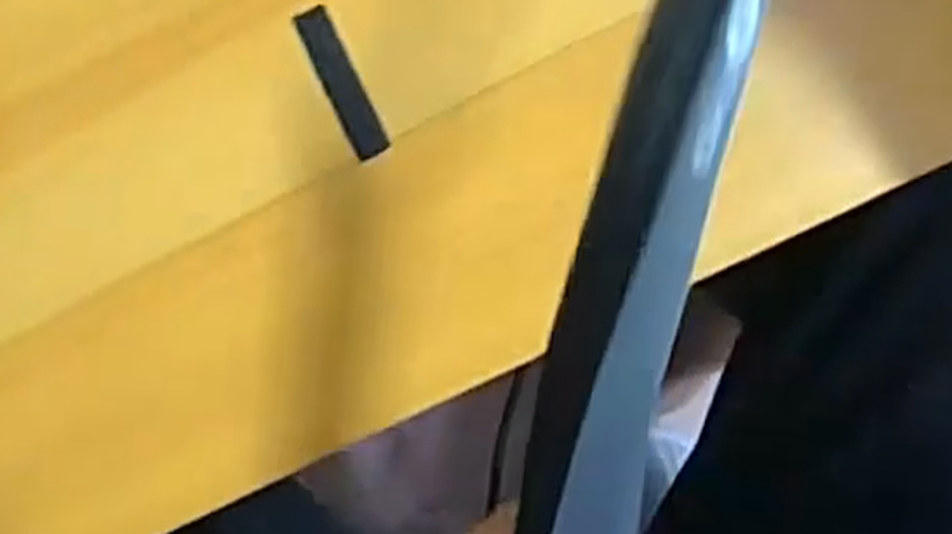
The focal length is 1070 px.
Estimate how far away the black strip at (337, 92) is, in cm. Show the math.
Edge pixels: (306, 9), (378, 156)
Real size ≈ 4.8 cm
Size in pixels = √((378 − 306)² + (156 − 9)²) = 164 px
Depth = focal length × real size ÷ size in pixels = 1070 × 4.8 ÷ 164 = 31.3 cm
